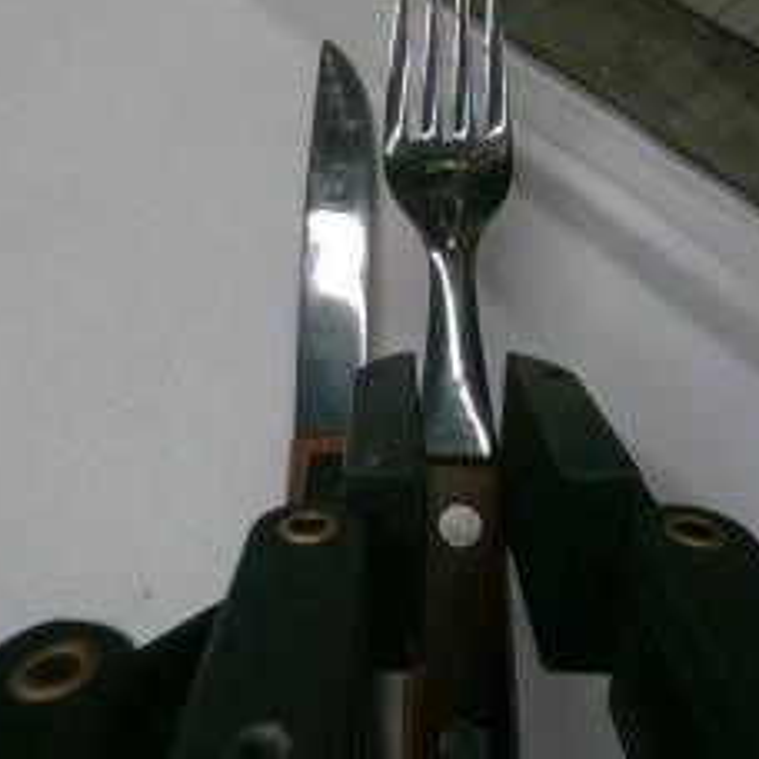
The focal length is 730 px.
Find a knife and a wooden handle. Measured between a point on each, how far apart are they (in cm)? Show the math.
Knife: at (341, 201), depth ≈ 15.7 cm
Wooden handle: at (457, 707), depth ≈ 7.6 cm
Difference in the image plane ≈ 7.3 cm
Depth difference = 15.7 − 7.6 = 8.1 cm
Total distance = √(difference in the image plane² + depth difference²) = √(7.3² + 8.1²) = 10.9 cm
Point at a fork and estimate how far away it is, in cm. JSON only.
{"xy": [447, 164], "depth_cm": 12.3}
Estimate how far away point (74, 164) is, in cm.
17.0
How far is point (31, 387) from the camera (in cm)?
14.3
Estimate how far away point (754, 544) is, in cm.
6.6
